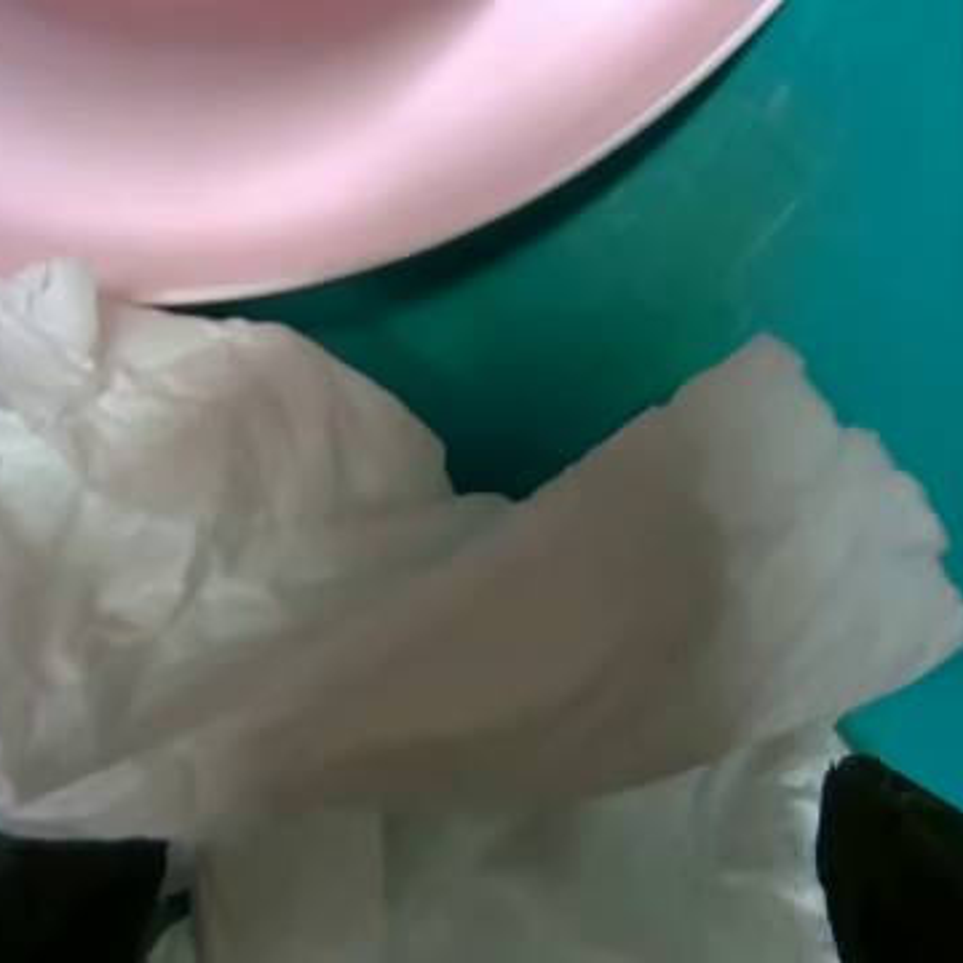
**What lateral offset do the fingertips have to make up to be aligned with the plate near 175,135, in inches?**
left 1.5

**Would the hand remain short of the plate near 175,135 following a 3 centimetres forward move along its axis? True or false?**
true

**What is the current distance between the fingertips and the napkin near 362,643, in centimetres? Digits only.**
3.4

